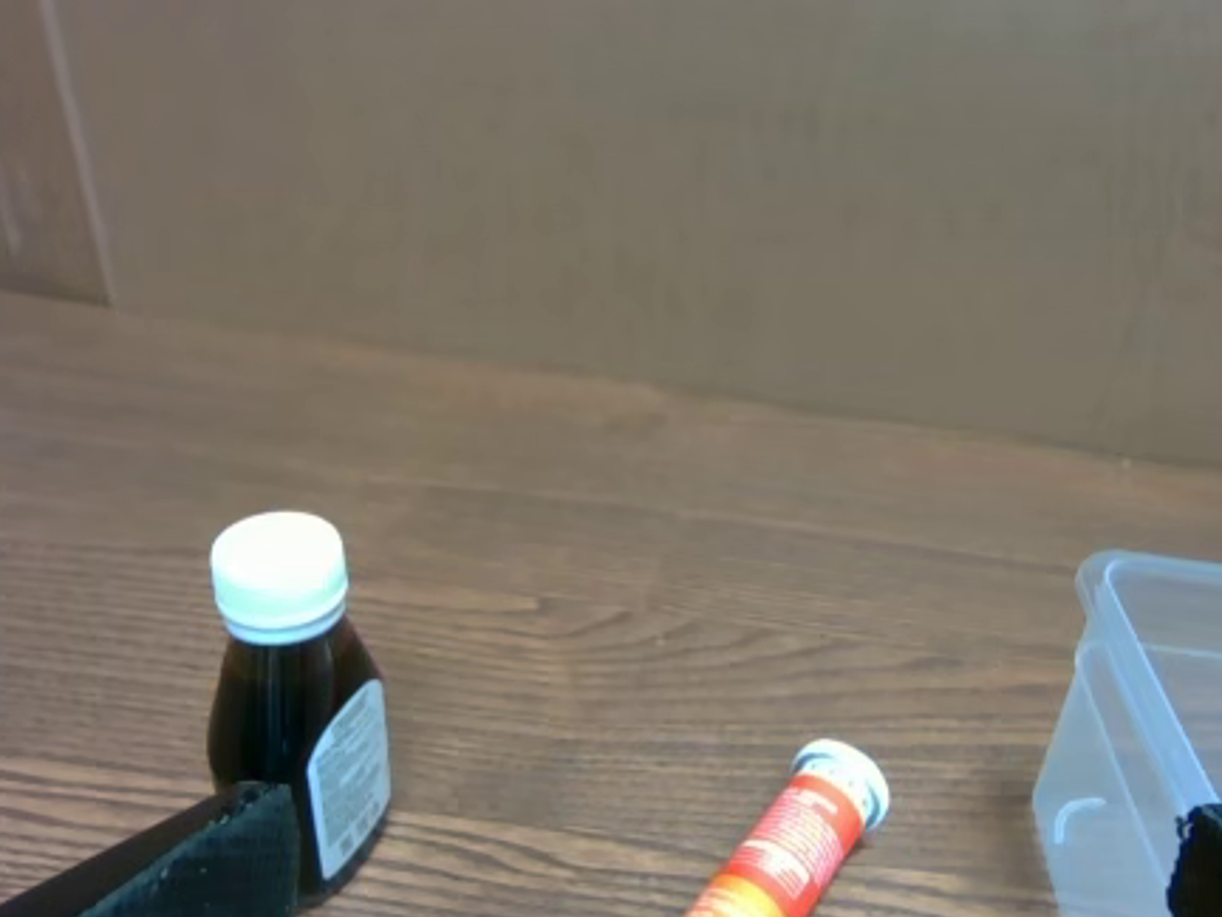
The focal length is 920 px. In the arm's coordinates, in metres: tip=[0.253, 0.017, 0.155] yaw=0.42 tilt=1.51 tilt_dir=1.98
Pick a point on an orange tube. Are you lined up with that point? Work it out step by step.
Orange tube: pixel (759, 892)
Going straight down, the gripper lands: below the image
Gap right in the image ≈ 0.029 m
Gap up in the image ≈ 0.099 m
Image right, in the arm's axes = (cos(yaw), sin(yaw)) = (cos(0.42), sin(0.42)) = (0.913, 0.408)
Image up, in the arm's axes = (-sin(yaw), cos(yaw)) = (-0.408, 0.913)
Move = gap right × image right + gap up × image up = 0.029 × (0.913, 0.408) + 0.099 × (-0.408, 0.913) = (-0.014, 0.102) m
Target = tip + move = (0.253, 0.017) + (-0.014, 0.102) = (0.239, 0.119) m
Distance to move = √((-0.014)² + 0.102²) = 0.103 m
Lined up (within 0.02 m)? 0.103 ≥ 0.02, so no
